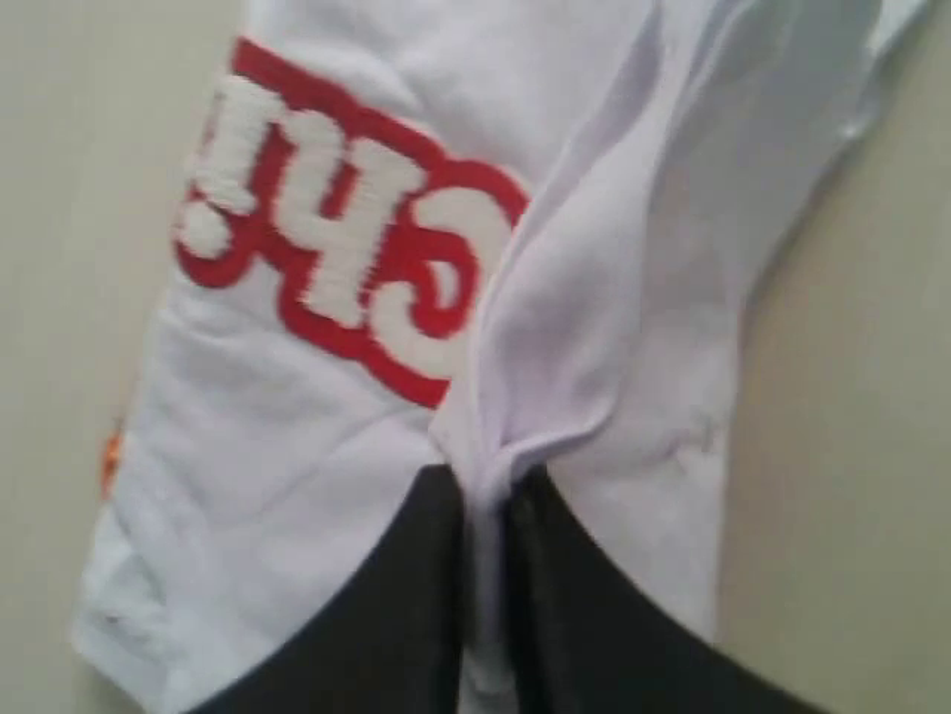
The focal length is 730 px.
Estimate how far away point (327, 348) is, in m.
0.256
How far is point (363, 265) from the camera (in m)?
0.252
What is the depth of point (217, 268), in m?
0.273
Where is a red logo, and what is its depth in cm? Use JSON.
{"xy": [286, 133], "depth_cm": 26.4}
